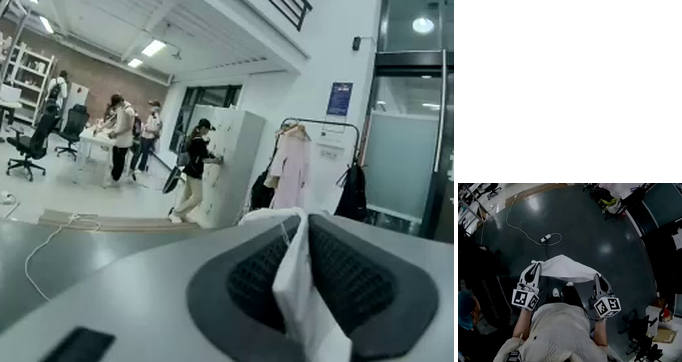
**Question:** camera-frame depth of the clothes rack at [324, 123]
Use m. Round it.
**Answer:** Relative to the camera, the clothes rack at [324, 123] sits at a depth of 2.3m.

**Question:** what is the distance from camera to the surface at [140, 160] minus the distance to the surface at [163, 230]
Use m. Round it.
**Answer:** The offset in depth of the surface at [140, 160] relative to the surface at [163, 230] is 2.7m.

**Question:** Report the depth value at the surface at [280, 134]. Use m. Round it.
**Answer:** The photo places the surface at [280, 134] at a depth of 2.2m.

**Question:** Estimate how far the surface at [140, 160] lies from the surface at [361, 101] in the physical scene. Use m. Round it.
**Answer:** Between the surface at [361, 101] and the surface at [140, 160], the distance is 5.2m.

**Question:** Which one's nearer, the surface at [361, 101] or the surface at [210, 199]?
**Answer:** Measured from the camera, the closer of the surface at [361, 101] and the surface at [210, 199] is the surface at [361, 101].

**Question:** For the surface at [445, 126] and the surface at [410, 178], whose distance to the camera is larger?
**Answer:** Of the surface at [445, 126] and the surface at [410, 178], the more remote from the camera is the surface at [410, 178].

